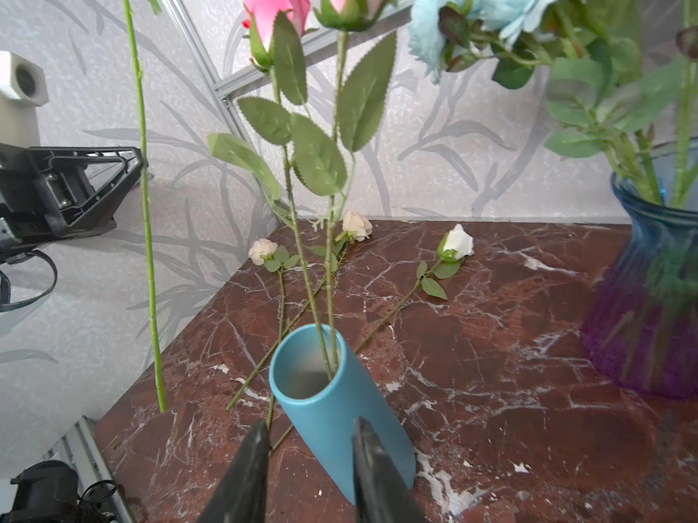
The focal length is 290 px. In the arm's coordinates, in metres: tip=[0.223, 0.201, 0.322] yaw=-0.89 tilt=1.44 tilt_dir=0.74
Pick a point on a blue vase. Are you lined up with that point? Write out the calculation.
Blue vase: pixel (324, 405)
Where the gripper would land if it went straight down: below the picture
Offset right in the picture ≈ -0.031 m
Offset up in the picture ≈ 0.074 m
Picture right, in the arm's axes = (cos(yaw), sin(yaw)) = (cos(-0.89), sin(-0.89)) = (0.629, -0.777)
Picture up, in the arm's axes = (-sin(yaw), cos(yaw)) = (0.777, 0.629)
Move = offset right × picture right + offset up × picture up = -0.031 × (0.629, -0.777) + 0.074 × (0.777, 0.629) = (0.038, 0.071) m
New position = tip + move = (0.223, 0.201) + (0.038, 0.071) = (0.261, 0.272) m
Distance to move = √(0.038² + 0.071²) = 0.081 m
Lined up (within 0.02 m)? 0.081 ≥ 0.02, so no
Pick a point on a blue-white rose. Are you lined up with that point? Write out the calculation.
Blue-white rose: pixel (513, 17)
Where the gripper would land if it went straight down: below the picture
Offset right in the picture ≈ 0.182 m
Offset up in the picture ≈ 0.215 m
Picture right, in the arm's axes = (cos(yaw), sin(yaw)) = (cos(-0.89), sin(-0.89)) = (0.629, -0.777)
Picture up, in the arm's axes = (-sin(yaw), cos(yaw)) = (0.777, 0.629)
Move = offset right × picture right + offset up × picture up = 0.182 × (0.629, -0.777) + 0.215 × (0.777, 0.629) = (0.282, -0.006) m
New position = tip + move = (0.223, 0.201) + (0.282, -0.006) = (0.505, 0.195) m
Distance to move = √(0.282² + (-0.006)²) = 0.282 m
Lined up (within 0.02 m)? 0.282 ≥ 0.02, so no
